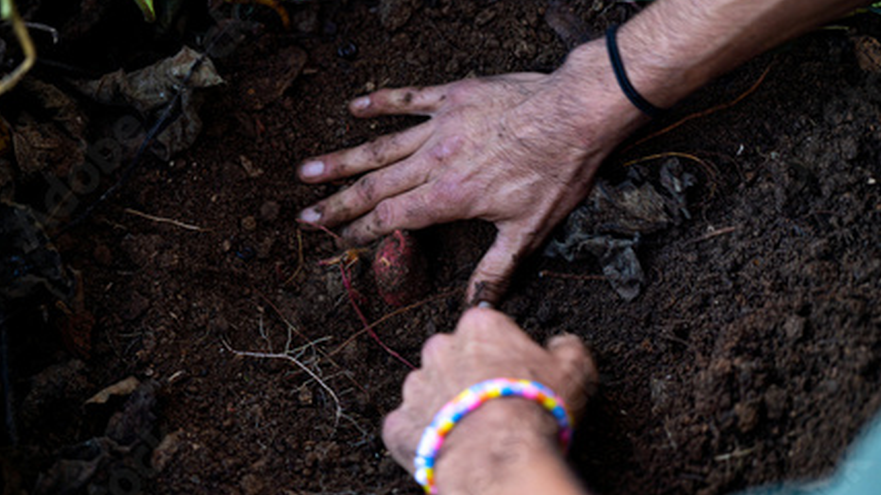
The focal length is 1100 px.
I want to know how far the spot at pixel (603, 337) is from the beaded bracelet near (471, 405).
Options: 5.2 inches | 1.8 inches | 1.0 inches | 3.0 inches
5.2 inches
The spot at pixel (712, 36) is how far from the spot at pixel (382, 194)?
Options: 8.8 inches | 4.0 inches
8.8 inches
How far away from the viewer does the beaded bracelet near (471, 405) sit?
Options: 5.9 inches | 39.2 inches | 20.8 inches | 11.0 inches
20.8 inches
